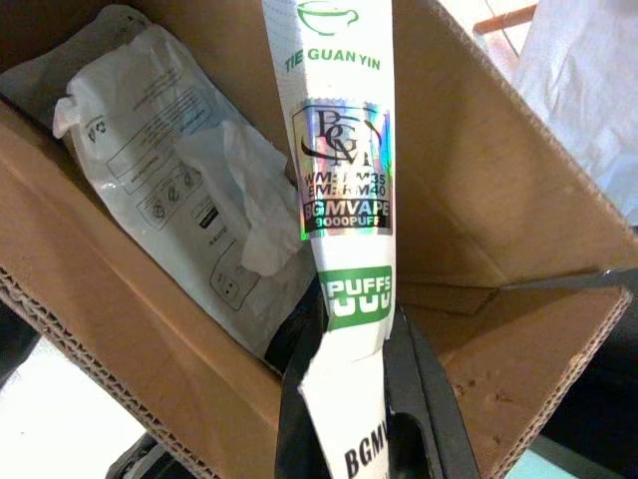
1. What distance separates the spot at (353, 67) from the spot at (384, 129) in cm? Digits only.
1.1
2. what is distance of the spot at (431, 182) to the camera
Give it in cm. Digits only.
24.3
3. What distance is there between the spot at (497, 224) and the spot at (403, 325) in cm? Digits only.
16.7
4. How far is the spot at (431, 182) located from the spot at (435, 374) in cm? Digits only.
18.1
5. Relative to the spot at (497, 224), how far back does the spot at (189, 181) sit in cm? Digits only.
13.5
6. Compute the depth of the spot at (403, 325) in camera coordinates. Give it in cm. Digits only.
8.4
